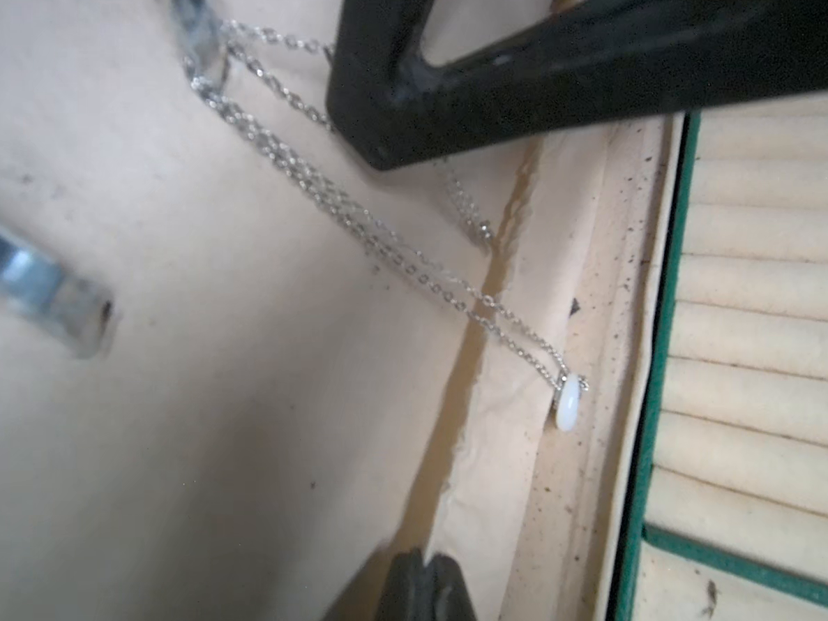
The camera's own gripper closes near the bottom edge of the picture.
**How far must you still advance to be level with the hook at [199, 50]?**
2.0 cm

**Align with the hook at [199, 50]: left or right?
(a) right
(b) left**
b

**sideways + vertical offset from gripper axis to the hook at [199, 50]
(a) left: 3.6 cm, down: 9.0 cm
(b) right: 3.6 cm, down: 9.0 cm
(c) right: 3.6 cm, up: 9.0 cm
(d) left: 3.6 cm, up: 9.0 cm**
d

